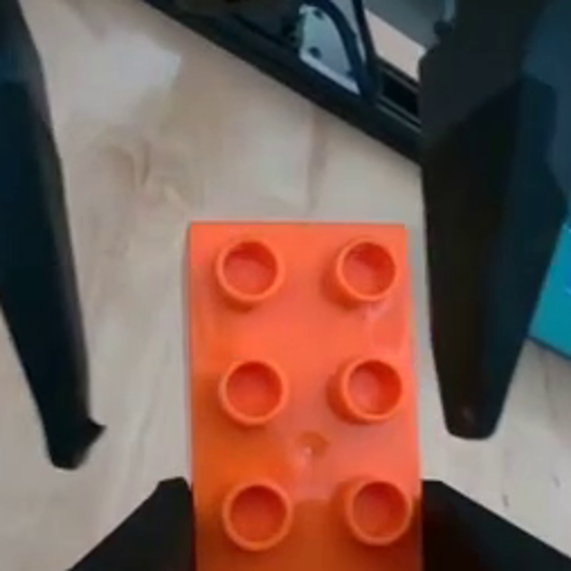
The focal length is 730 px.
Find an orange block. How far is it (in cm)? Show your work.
Location: (300, 288)
Opposite edges: (195, 459), (417, 451)
Apparent size = √((417 - 195)² + (459 - 451)²) = 222 px
True size ≈ 3.0 cm
Depth = focal length × true size / apparent size = 730 × 3.0 / 222 = 9.9 cm
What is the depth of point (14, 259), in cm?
9.7
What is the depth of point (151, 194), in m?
0.353
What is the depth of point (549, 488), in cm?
39.0
